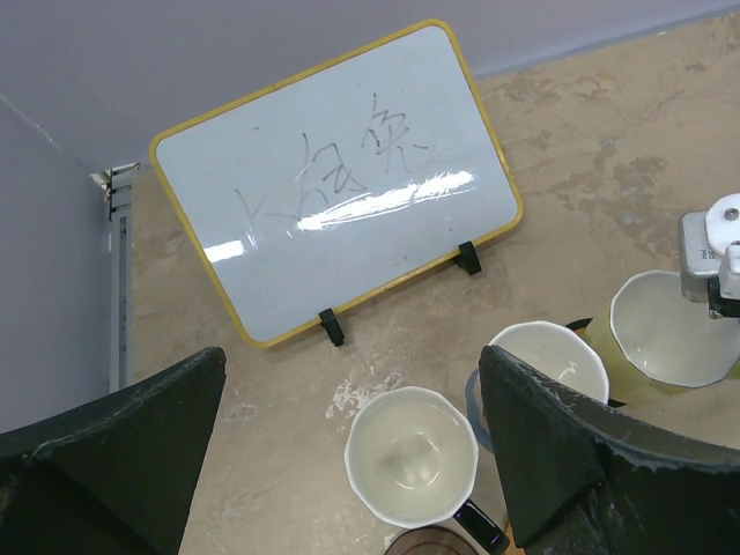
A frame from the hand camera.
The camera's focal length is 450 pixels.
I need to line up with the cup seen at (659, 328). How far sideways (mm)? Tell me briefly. About 224 mm to the right, I think.
